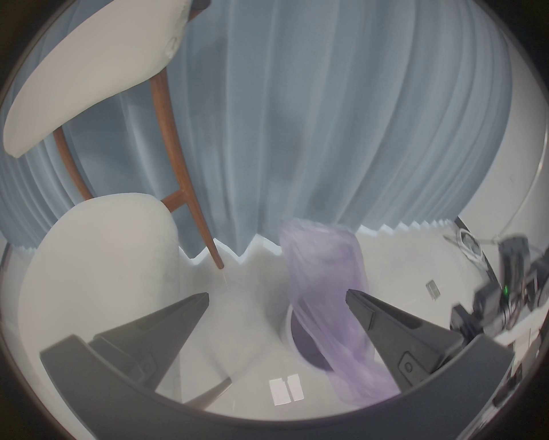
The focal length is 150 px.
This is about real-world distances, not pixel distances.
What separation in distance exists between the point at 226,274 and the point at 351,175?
58.7 centimetres

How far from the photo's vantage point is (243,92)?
0.240 m

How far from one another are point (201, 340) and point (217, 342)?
0.059 metres

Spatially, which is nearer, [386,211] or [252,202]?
[252,202]

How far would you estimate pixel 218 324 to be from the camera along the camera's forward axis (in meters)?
0.435

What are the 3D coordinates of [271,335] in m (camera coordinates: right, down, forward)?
(-0.011, 0.396, 0.434)

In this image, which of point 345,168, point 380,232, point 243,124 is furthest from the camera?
point 380,232

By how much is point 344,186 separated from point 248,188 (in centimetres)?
31.7

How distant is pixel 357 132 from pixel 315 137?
0.137 metres

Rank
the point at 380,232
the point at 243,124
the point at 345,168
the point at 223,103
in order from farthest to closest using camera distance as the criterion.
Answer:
the point at 380,232 > the point at 345,168 > the point at 243,124 > the point at 223,103

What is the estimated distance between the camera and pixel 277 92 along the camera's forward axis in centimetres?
28.1

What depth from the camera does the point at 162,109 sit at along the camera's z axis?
15.6 cm

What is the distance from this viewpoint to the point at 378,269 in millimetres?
651

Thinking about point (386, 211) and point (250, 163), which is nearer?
point (250, 163)

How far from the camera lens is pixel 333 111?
35.1 cm

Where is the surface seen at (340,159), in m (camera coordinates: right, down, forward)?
(0.213, -0.198, 0.433)

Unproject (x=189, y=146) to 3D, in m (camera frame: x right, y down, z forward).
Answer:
(-0.215, -0.189, 0.321)

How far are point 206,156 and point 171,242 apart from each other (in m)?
0.245

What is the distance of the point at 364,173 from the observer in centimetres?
40.3

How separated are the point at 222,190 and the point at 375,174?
0.567m

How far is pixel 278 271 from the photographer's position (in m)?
0.607

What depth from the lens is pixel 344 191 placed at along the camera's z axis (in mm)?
474
